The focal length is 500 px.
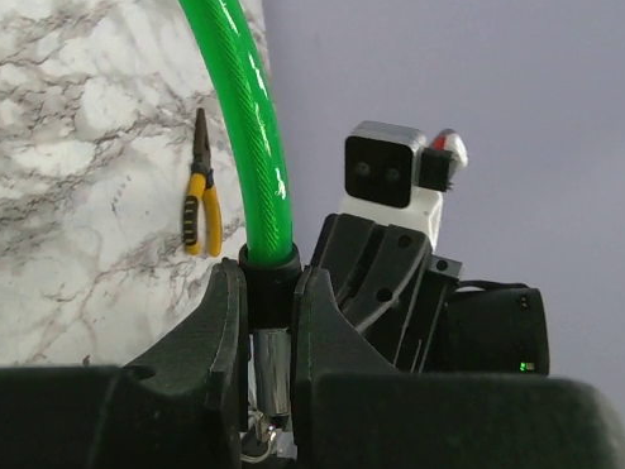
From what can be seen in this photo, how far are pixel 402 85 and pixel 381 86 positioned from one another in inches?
1.25

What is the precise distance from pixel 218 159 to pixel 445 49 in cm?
36.9

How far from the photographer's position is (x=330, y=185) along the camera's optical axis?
777 mm

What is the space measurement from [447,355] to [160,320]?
0.27 meters

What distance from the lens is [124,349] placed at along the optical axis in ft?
1.32

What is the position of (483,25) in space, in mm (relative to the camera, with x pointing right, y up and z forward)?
(238, 290, 680)

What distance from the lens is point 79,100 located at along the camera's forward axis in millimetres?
371

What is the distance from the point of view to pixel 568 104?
2.173 feet

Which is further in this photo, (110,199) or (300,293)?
(110,199)

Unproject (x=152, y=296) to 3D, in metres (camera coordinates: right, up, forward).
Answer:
(-0.143, -0.055, 0.442)

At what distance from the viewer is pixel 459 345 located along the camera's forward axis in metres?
0.31

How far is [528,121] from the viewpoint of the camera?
0.68m

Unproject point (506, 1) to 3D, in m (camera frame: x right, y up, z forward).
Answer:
(0.265, 0.318, 0.666)

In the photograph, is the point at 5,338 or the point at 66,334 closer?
the point at 5,338

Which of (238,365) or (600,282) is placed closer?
(238,365)

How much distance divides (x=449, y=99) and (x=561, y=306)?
0.33m

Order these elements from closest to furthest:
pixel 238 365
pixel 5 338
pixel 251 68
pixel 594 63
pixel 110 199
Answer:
pixel 238 365
pixel 251 68
pixel 5 338
pixel 110 199
pixel 594 63

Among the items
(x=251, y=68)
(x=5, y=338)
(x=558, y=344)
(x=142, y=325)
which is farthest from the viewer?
(x=558, y=344)

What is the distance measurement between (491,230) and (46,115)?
0.59 metres

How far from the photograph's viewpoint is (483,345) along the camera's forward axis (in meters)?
0.30

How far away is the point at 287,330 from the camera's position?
0.10 metres

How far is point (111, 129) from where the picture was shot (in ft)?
1.33

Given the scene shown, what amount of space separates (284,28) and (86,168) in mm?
492
